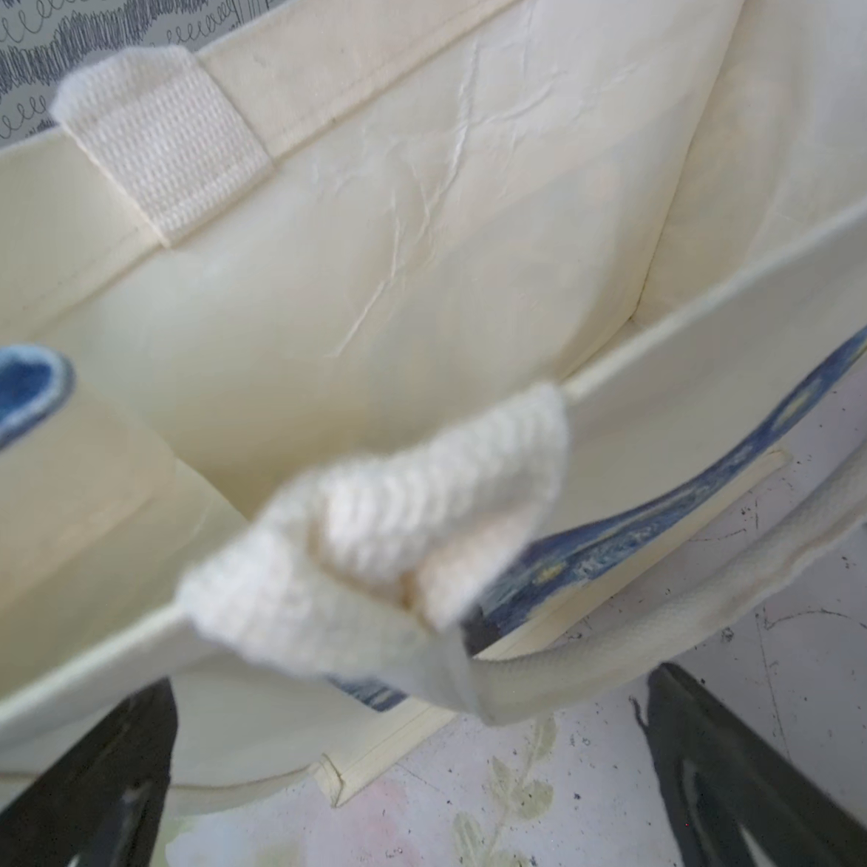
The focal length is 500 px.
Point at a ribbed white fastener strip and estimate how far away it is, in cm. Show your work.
Location: (143, 111)
Opposite edges: (106, 174), (217, 87)
Apparent size = √((217 - 106)² + (174 - 87)²) = 141 px
Actual size ≈ 3.3 cm
Depth = focal length · actual size / apparent size = 500 · 3.3 / 141 = 11.7 cm
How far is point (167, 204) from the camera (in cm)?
12.1
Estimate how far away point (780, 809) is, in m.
0.063
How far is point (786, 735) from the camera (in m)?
0.269
